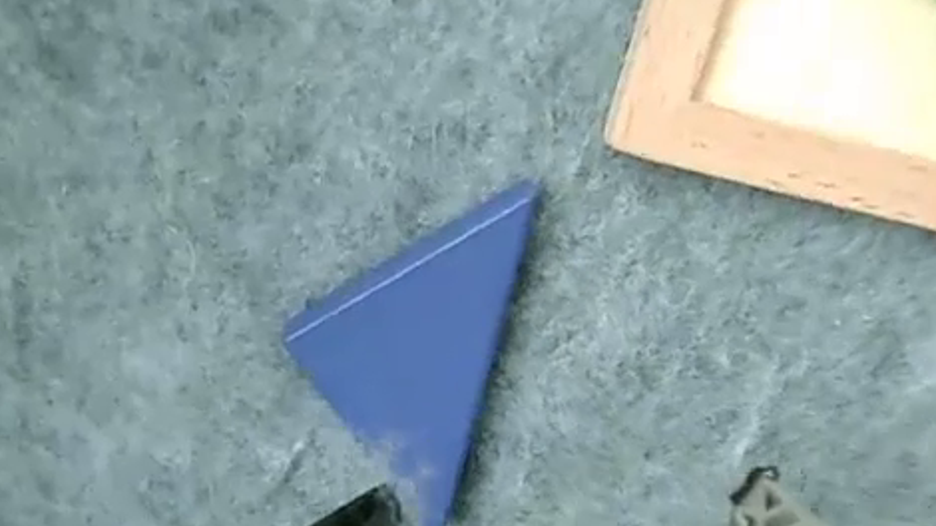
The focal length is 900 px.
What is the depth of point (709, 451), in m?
0.162
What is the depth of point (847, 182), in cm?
13.4
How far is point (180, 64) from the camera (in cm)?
13.8
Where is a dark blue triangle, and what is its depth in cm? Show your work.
Position in the image: (399, 347)
Opposite edges: (303, 310), (491, 364)
Span in pixels = √((491 − 303)² + (364 − 310)²) = 196 px
True span ≈ 3.2 cm
Depth = focal length × true span ÷ span in pixels = 900 × 3.2 ÷ 196 = 14.7 cm
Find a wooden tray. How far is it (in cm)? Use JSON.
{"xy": [793, 64], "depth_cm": 13.4}
